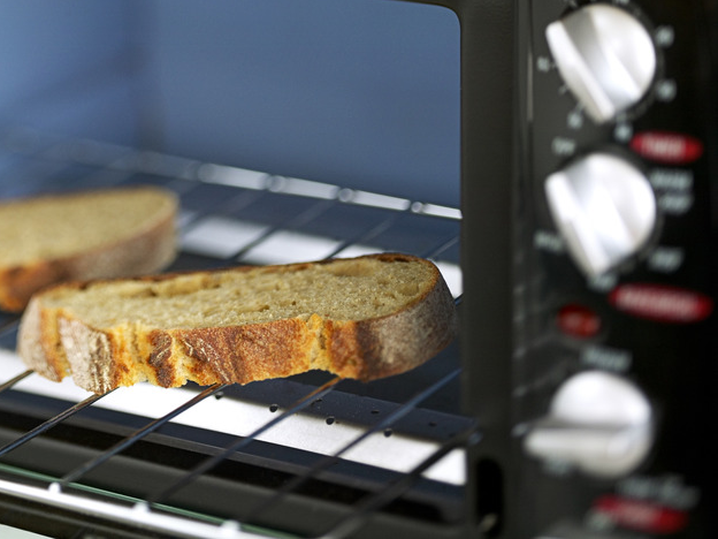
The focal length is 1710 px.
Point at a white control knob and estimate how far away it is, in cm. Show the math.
Position in the image: (595, 425)
Edges: (525, 435), (651, 418)
Apparent size = sqrt((651 - 525)^2 + (435 - 418)^2) = 127 px
Actual size: about 3.4 cm
Depth = focal length * actual size / apparent size = 1710 * 3.4 / 127 = 45.8 cm
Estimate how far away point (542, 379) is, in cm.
45.9
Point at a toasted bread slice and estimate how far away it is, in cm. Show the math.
Position in the image: (242, 323)
Edges: (17, 343), (452, 309)
Apparent size = sqrt((452 - 17)^2 + (343 - 309)^2) = 436 px
Actual size: about 13.9 cm
Depth = focal length * actual size / apparent size = 1710 * 13.9 / 436 = 54.5 cm
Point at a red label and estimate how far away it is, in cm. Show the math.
Position in the image: (662, 303)
Edges: (609, 296), (711, 309)
Apparent size = sqrt((711 - 609)^2 + (309 - 296)^2) = 103 px
Actual size: about 2.6 cm
Depth = focal length * actual size / apparent size = 1710 * 2.6 / 103 = 43.2 cm
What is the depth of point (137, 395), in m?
0.547
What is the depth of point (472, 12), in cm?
46.0
